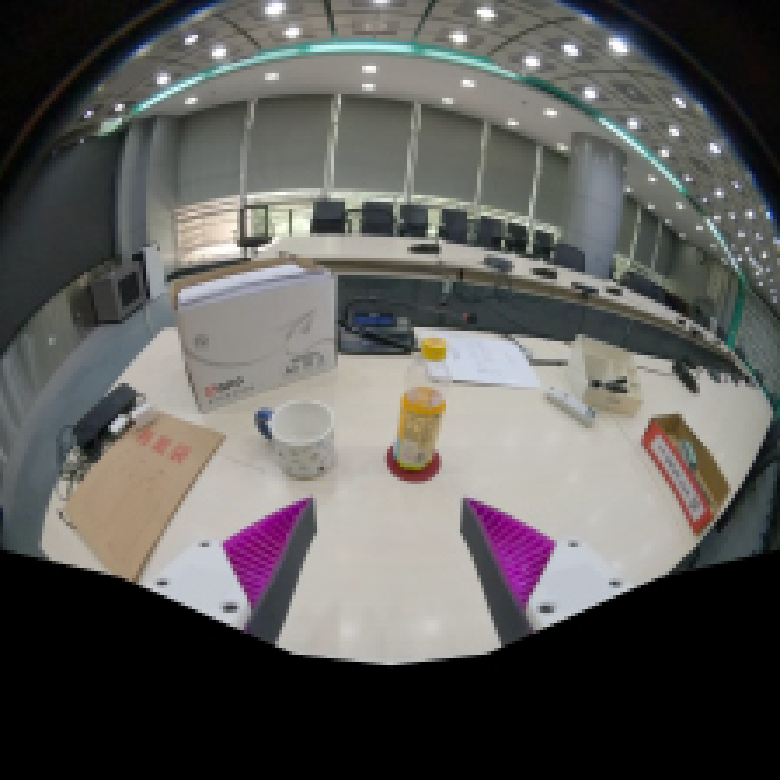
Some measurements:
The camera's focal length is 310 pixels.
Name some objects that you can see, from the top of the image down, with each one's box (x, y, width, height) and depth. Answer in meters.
- small grey cylinder: [561, 132, 66, 147]; 2.739 m
- black office chair: [362, 202, 35, 35]; 4.118 m
- black office chair: [310, 202, 38, 31]; 4.005 m
- black office chair: [397, 205, 31, 32]; 4.470 m
- black office chair: [237, 205, 35, 53]; 3.658 m
- black office chair: [439, 209, 31, 35]; 4.470 m
- black office chair: [474, 216, 31, 35]; 4.615 m
- black office chair: [505, 223, 24, 31]; 5.056 m
- black office chair: [533, 230, 21, 31]; 5.356 m
- black office chair: [554, 244, 31, 28]; 3.012 m
- white cardboard box: [171, 258, 167, 153]; 0.495 m
- white paper sheet: [178, 265, 128, 41]; 0.474 m
- beige open box: [568, 334, 76, 80]; 0.705 m
- white paper sheet: [435, 334, 105, 53]; 0.749 m
- yellow drink bottle: [393, 338, 60, 132]; 0.367 m
- white mug: [254, 400, 80, 77]; 0.485 m

